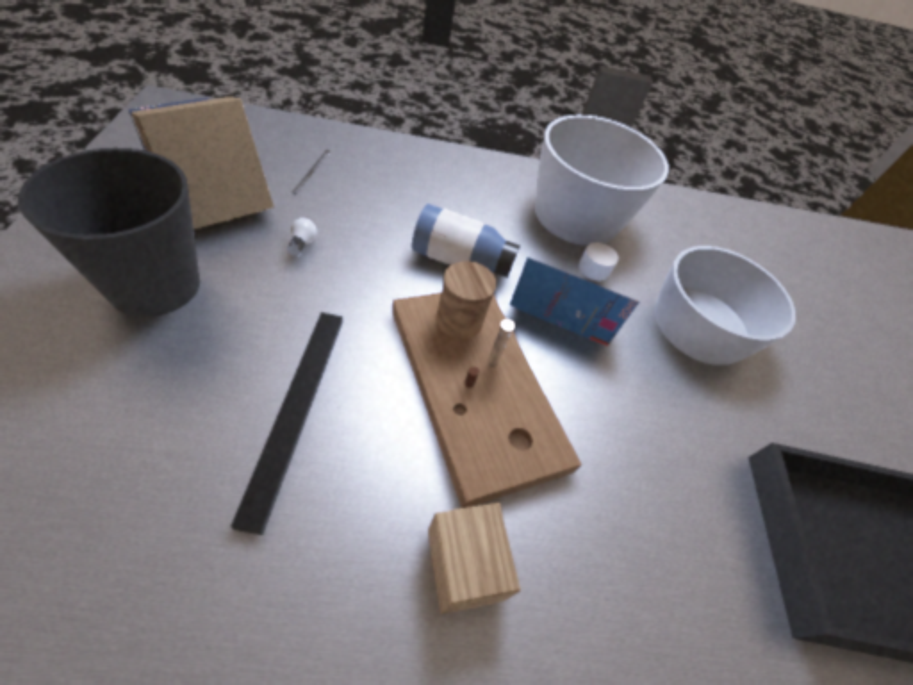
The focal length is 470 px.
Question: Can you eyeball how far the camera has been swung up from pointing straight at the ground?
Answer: 38°.

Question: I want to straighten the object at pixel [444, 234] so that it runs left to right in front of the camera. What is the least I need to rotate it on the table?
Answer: 19°.

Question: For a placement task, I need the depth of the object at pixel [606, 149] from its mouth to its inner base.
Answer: 2.7 in.

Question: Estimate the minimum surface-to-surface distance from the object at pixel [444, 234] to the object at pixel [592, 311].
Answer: 0.4 in.

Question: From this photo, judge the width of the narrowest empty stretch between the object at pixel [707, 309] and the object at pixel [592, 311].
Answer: 1.5 in.

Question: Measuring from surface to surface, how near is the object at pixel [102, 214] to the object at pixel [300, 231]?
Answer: 2.6 in.

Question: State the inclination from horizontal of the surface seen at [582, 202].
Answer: 81°.

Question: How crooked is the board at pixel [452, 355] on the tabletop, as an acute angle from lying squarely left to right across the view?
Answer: 70°.

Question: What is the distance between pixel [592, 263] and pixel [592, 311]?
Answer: 3.0 in.

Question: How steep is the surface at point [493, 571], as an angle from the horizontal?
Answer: 0°.

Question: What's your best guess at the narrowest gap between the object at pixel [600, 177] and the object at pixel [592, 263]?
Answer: 0.5 in.

